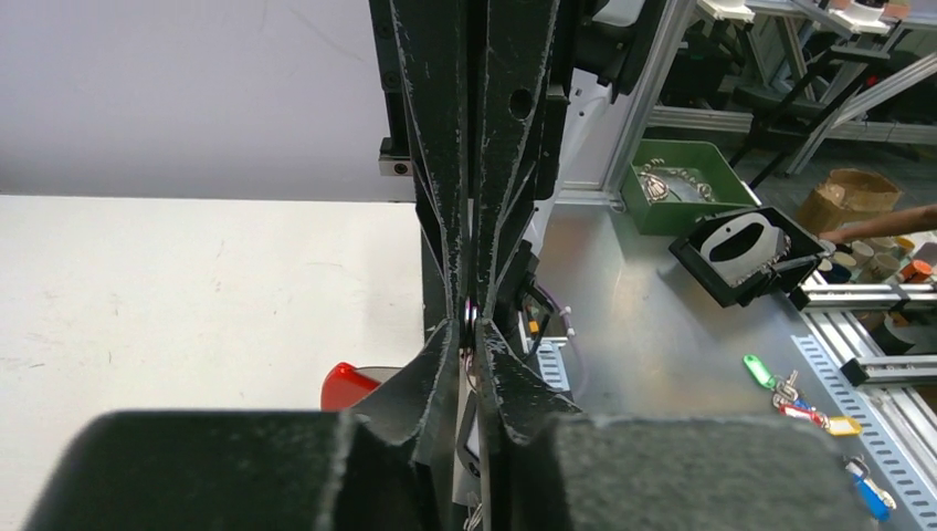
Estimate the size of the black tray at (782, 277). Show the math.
True size ≈ 15.1 cm
Edges: (715, 214), (787, 292)
Size in pixels = √((787 − 715)² + (292 − 214)²) = 106 px
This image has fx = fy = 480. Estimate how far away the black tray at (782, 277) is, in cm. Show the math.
Distance from the camera = focal length × true size / size in pixels = 480 × 15.1 / 106 = 68.4 cm
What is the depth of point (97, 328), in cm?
54.0
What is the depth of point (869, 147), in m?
2.919
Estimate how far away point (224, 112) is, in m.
0.684
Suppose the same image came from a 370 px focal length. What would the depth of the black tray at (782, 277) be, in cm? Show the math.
Distance from the camera = focal length × true size / size in pixels = 370 × 15.1 / 106 = 52.7 cm
